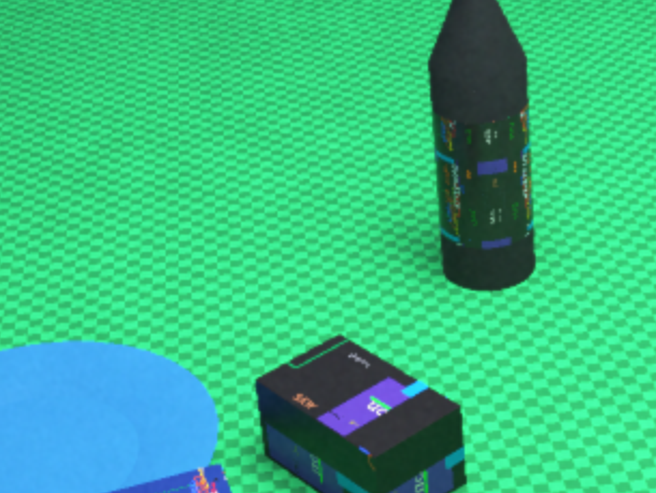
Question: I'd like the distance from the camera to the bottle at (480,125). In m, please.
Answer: 1.29 m

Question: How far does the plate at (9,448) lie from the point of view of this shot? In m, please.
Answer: 1.24 m

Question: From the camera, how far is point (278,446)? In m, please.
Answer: 1.19 m

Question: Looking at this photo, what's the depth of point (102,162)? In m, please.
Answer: 1.62 m

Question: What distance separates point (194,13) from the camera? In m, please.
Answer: 1.92 m

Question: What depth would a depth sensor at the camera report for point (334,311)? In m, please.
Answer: 1.36 m

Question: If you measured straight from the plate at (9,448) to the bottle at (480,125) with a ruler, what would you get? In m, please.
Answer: 0.41 m

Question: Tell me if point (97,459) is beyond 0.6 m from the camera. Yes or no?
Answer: yes

